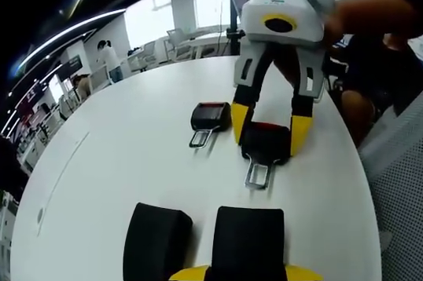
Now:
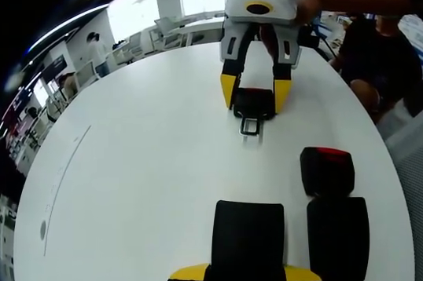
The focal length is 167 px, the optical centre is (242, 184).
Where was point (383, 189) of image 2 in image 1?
[352, 203]
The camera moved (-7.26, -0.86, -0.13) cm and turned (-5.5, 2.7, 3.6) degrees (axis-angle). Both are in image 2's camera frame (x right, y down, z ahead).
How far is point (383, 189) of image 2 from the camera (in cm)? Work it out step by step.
Same point in image 1: (352, 203)
Lens distortion: too large to triangulate
Depth: about 16.3 cm
